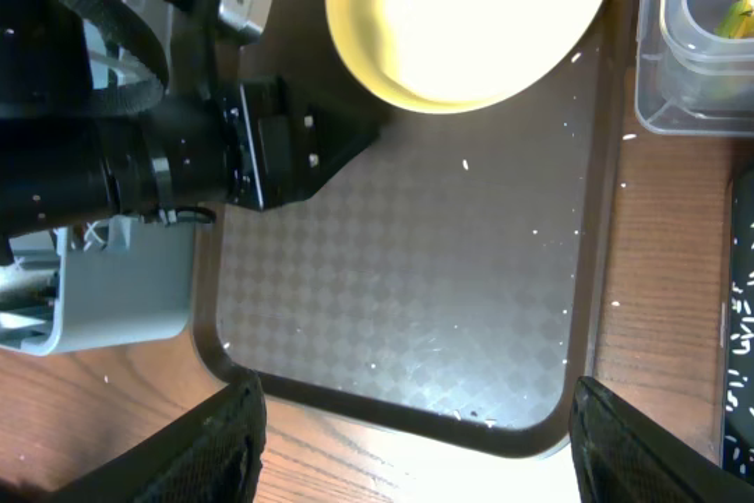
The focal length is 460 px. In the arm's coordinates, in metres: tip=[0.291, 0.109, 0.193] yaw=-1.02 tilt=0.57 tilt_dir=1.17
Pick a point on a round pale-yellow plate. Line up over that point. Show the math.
Round pale-yellow plate: pixel (441, 55)
Where the gripper would land: (527, 315)
Gap right in the image ≈ -0.053 m
Gap up in the image ≈ 0.171 m
Image right, in the arm's axes = (cos(yaw), sin(yaw)) = (cos(-1.02), sin(-1.02)) = (0.523, -0.852)
Image up, in the arm's axes = (-sin(yaw), cos(yaw)) = (0.852, 0.523)
Move = gap right × image right + gap up × image up = -0.053 × (0.523, -0.852) + 0.171 × (0.852, 0.523) = (0.118, 0.135) m
Goal = tip + move = (0.291, 0.109) + (0.118, 0.135) = (0.409, 0.244) m
Length of the move = √(0.118² + 0.135²) = 0.179 m
Lined up before the move (within 0.02 m)? 0.179 ≥ 0.02, so no
